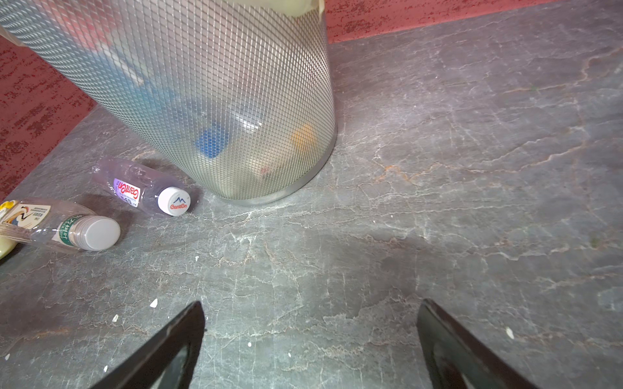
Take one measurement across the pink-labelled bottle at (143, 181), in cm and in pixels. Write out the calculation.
True span ≈ 5.6 cm
Endpoints: (131, 206), (150, 168)
Span in the image = √((150 − 131)² + (206 − 168)²) = 42 px
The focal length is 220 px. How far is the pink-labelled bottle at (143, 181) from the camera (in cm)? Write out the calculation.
Depth = focal length × true span / span in the image = 220 × 5.6 / 42 = 29.3 cm
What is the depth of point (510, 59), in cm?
29.2
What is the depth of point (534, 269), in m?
0.172
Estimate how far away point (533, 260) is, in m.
0.175
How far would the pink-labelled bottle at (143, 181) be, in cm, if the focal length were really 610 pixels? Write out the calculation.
Depth = focal length × true span / span in the image = 610 × 5.6 / 42 = 81.3 cm
